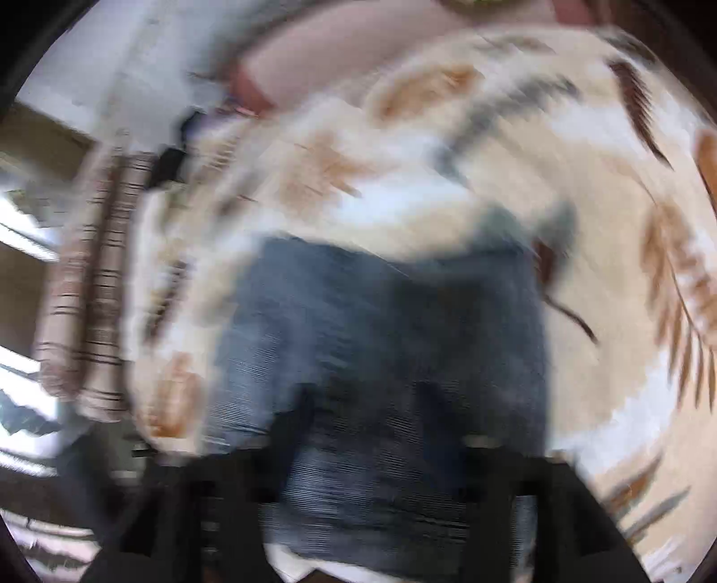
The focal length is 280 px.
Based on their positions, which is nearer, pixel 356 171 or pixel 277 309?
pixel 277 309

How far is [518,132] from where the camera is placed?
15.7cm

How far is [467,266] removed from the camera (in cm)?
12.8

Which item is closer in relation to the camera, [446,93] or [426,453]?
[426,453]

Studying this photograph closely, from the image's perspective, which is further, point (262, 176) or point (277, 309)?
point (262, 176)

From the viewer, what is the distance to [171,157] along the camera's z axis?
560mm

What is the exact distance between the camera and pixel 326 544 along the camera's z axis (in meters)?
0.117

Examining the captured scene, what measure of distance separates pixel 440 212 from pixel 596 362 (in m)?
0.142

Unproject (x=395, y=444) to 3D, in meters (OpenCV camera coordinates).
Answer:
(0.015, 0.062, 0.123)

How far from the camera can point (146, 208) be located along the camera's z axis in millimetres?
492

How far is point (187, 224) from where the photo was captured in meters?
0.419

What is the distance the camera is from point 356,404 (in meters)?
0.133

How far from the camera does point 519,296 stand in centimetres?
11.8

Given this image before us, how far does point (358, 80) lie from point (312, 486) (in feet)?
1.611

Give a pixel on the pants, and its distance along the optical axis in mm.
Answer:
(381, 350), 135 mm

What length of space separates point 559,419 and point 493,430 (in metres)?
0.043

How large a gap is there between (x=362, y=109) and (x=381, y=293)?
280 millimetres

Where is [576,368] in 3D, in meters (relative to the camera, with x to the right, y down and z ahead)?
(0.113, 0.028, 0.112)
